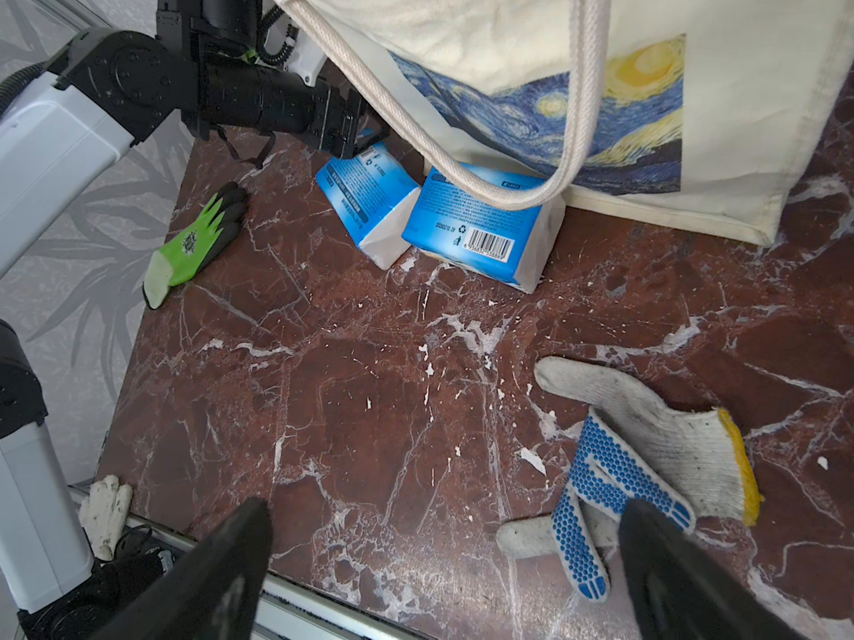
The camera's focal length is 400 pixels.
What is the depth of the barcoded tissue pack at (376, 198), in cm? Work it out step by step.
Actual span ≈ 8.9 cm
Endpoints: (345, 226), (406, 173)
Span in pixels = sqrt((406 - 345)^2 + (226 - 173)^2) = 81 px
Depth = focal length * actual span / span in pixels = 400 * 8.9 / 81 = 44.0 cm
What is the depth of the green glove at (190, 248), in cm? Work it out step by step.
Actual span ≈ 24.9 cm
Endpoints: (143, 294), (247, 194)
Span in pixels = sqrt((247 - 143)^2 + (294 - 194)^2) = 144 px
Depth = focal length * actual span / span in pixels = 400 * 24.9 / 144 = 69.2 cm
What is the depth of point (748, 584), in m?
0.28
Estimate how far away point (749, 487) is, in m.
0.28
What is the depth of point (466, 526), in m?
0.37
